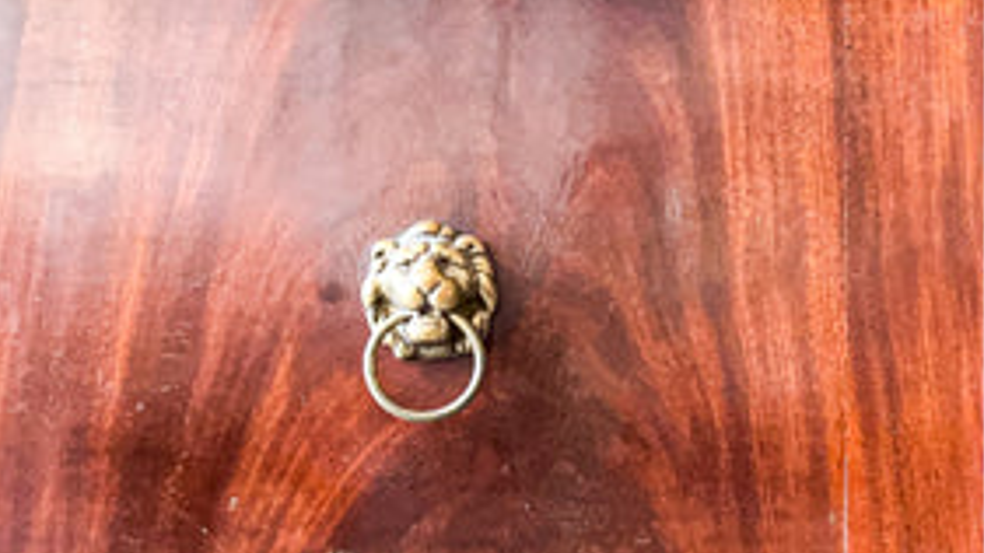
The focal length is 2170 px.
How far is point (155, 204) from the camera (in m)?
0.849
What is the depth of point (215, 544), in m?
0.843
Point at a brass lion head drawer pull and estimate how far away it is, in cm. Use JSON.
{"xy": [428, 309], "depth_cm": 82.5}
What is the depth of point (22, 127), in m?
0.848
